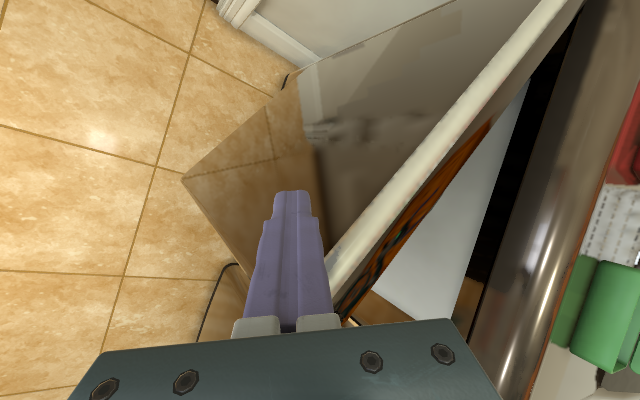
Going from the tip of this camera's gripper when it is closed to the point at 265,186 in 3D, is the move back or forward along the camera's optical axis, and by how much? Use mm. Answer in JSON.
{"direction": "forward", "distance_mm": 154}

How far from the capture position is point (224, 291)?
1017 mm

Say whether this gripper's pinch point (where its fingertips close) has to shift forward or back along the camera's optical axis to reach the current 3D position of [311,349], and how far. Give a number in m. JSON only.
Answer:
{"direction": "back", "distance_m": 0.112}

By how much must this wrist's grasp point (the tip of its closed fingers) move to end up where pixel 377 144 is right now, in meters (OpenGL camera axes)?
(0.072, 0.054, -0.075)

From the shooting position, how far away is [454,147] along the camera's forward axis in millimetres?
189

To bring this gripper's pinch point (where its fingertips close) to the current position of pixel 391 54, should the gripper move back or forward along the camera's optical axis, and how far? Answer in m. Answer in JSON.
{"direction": "forward", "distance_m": 0.258}

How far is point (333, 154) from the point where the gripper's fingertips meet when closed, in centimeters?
12.7

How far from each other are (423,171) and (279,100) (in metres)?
0.62

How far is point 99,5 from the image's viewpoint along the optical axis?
76.1cm

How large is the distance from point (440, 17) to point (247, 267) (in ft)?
1.60

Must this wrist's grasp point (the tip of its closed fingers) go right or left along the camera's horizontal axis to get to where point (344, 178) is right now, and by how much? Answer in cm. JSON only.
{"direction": "right", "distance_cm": 4.0}

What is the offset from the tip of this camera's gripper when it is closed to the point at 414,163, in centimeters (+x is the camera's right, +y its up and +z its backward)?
(8.0, 2.6, -0.2)

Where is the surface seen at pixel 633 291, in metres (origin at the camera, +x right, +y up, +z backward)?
(0.371, -0.108, -0.303)

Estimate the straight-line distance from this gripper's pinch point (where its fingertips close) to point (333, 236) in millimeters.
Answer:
41

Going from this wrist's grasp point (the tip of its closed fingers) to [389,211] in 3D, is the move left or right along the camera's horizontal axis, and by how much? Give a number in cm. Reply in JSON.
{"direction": "right", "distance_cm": 6.1}

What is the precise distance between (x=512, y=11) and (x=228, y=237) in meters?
0.40

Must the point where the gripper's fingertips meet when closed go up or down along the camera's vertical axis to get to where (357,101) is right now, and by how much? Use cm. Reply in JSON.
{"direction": "up", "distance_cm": 13.8}

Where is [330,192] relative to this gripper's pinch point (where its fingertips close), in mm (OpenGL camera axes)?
(27, 8, -61)

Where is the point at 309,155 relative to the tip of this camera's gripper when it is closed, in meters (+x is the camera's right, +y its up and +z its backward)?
(0.005, 0.056, -0.146)

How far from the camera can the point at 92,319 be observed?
35.58 inches
